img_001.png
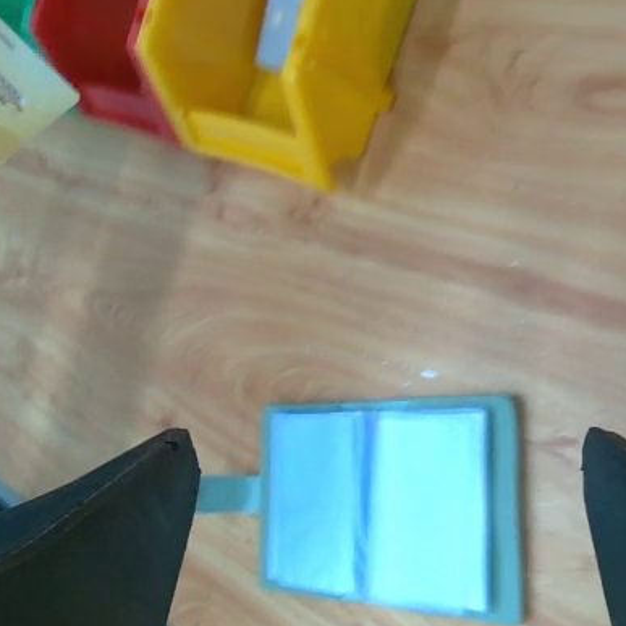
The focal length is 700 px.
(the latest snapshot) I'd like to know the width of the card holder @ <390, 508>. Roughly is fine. 100 mm
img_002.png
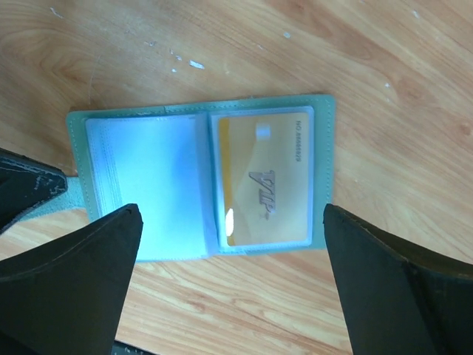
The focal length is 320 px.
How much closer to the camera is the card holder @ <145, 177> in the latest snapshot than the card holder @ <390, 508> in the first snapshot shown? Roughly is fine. 152 mm
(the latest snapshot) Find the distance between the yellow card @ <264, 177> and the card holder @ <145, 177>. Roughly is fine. 73 mm
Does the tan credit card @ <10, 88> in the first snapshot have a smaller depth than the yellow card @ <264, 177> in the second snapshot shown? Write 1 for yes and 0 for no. 0
